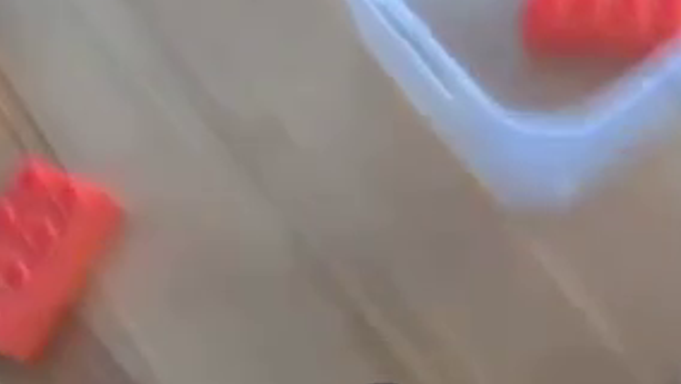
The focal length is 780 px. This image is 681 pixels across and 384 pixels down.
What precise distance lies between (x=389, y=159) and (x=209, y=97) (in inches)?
3.13

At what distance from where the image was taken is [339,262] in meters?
0.303

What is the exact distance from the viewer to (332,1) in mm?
360

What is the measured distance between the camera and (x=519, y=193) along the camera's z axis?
12.02 inches

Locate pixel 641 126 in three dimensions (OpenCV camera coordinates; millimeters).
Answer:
(125, -29, 312)

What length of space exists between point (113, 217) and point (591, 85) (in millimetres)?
197

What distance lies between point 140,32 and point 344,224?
0.127 metres

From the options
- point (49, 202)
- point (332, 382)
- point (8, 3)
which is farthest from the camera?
point (8, 3)

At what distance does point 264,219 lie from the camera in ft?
1.036

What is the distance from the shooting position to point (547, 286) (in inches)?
11.26

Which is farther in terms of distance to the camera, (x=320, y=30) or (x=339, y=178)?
(x=320, y=30)

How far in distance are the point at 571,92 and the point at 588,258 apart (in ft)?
0.250

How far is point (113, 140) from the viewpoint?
342mm

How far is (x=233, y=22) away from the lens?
1.184 feet

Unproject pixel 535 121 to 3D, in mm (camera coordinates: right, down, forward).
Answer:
(81, -30, 320)

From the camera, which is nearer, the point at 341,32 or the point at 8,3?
the point at 341,32

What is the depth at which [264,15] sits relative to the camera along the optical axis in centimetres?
36.1

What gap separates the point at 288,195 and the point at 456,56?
0.094 m

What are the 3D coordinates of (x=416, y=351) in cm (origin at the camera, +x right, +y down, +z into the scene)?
(2.8, 5.8, 28.2)

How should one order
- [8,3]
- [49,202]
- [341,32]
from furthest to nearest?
[8,3] > [341,32] > [49,202]

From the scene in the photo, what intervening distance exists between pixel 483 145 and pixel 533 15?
63 mm

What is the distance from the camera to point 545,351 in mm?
275
